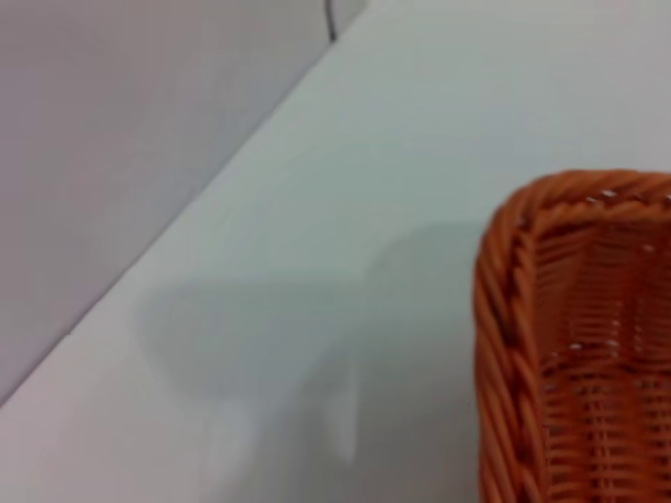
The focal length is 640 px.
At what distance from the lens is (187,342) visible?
0.306m

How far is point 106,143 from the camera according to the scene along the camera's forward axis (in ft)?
0.906

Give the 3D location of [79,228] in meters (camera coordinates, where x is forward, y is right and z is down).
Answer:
(0.289, -0.112, -0.011)

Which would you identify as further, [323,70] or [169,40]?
[323,70]

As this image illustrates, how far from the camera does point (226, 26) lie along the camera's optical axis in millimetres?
304

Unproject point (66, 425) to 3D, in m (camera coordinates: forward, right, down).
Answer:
(0.298, -0.121, 0.079)

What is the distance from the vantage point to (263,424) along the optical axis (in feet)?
0.945

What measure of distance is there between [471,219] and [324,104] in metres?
0.102

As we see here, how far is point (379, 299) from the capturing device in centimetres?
30.5

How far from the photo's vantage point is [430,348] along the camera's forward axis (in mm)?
293

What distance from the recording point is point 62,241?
28.4cm

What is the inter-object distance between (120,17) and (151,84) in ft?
0.120

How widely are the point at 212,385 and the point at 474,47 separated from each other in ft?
0.749

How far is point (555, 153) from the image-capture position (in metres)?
0.326

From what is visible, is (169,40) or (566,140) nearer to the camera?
(169,40)

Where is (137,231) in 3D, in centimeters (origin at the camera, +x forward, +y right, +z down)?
(32.2, -9.6, -1.2)

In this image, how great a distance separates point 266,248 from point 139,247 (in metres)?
0.067

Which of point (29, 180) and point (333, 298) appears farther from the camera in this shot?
point (333, 298)

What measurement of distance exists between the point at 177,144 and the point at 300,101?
0.241 feet

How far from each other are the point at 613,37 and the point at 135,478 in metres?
0.328

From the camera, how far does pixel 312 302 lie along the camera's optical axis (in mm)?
308
